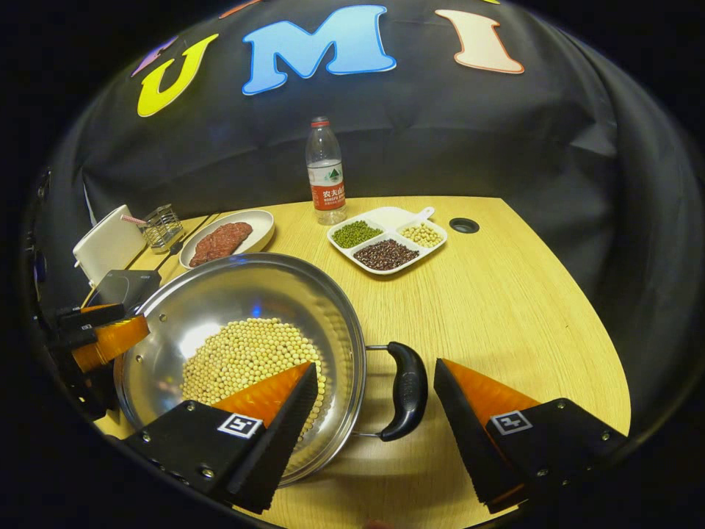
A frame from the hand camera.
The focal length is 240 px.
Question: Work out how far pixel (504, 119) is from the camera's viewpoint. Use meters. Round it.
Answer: I'd estimate 0.34 meters.

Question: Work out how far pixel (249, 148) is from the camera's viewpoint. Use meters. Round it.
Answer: I'd estimate 0.47 meters.

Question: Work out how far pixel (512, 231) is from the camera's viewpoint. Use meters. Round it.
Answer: I'd estimate 0.35 meters.

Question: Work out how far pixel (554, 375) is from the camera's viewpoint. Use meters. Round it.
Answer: I'd estimate 0.14 meters.

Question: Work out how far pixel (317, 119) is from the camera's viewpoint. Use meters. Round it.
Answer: I'd estimate 0.33 meters.

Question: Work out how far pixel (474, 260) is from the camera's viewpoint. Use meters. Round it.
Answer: I'd estimate 0.31 meters.

